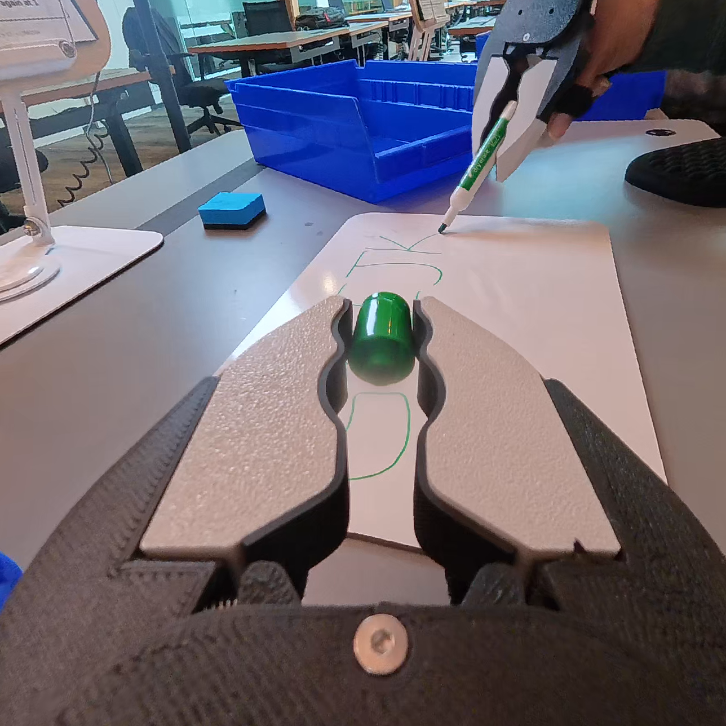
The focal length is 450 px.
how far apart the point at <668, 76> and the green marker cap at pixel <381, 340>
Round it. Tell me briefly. Straight-line distance, the point at <668, 76> to the green marker cap at pixel <381, 340>: 96 cm.
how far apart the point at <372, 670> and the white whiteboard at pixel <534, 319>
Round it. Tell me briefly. Straight-line distance, the point at <372, 670> to the white whiteboard at pixel <534, 319>: 26 cm.
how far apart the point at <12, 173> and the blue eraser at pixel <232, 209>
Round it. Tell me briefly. Straight-line distance, the point at <12, 173> to the blue eraser at pixel <232, 209>: 222 cm.
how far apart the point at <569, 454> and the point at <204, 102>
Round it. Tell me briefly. Straight-line distance, the point at <569, 454> to the point at <204, 102>: 442 cm.
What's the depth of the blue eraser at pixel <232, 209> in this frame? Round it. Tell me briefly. The camera sees the blue eraser at pixel <232, 209> at a depth of 43 cm.
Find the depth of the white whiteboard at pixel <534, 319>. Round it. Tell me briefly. Looking through the camera, the white whiteboard at pixel <534, 319> is about 28 cm away.
